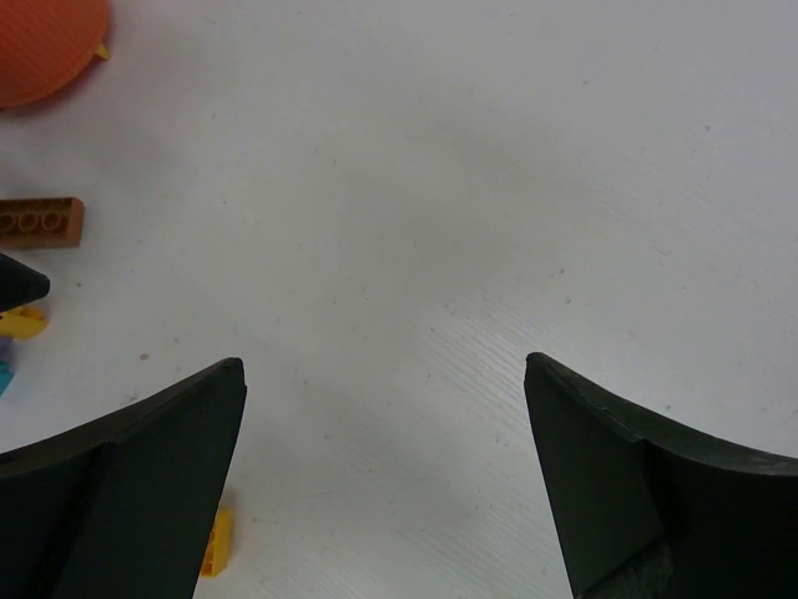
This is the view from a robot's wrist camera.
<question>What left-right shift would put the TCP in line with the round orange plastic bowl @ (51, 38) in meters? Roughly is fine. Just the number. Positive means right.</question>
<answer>-0.22</answer>
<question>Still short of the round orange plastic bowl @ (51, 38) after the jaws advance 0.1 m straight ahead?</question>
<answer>yes</answer>
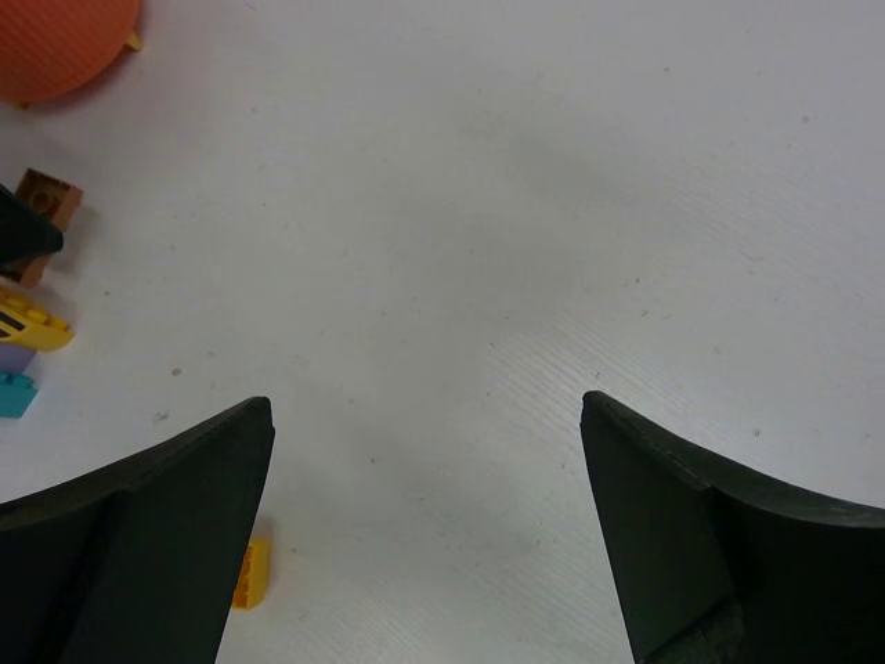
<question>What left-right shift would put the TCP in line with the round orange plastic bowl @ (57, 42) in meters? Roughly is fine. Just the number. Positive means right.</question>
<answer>-0.22</answer>
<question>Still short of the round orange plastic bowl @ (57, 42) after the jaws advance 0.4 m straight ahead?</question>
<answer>no</answer>
